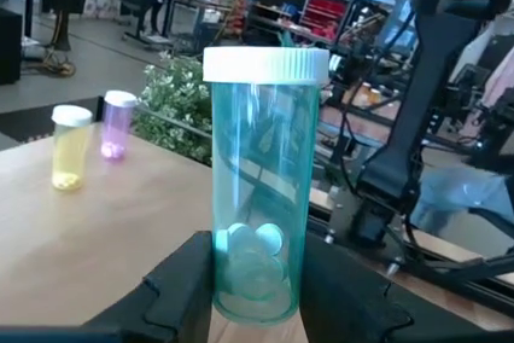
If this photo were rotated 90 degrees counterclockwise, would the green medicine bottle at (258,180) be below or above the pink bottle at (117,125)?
above
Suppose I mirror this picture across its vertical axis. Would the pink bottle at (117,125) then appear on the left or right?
right
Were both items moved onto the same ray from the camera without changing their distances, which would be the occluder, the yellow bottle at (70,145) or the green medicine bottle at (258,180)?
the green medicine bottle
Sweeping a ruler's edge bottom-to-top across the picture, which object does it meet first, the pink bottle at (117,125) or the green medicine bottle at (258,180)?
the green medicine bottle
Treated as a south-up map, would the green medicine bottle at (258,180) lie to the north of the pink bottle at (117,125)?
yes
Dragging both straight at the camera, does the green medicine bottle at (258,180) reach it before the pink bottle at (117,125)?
yes
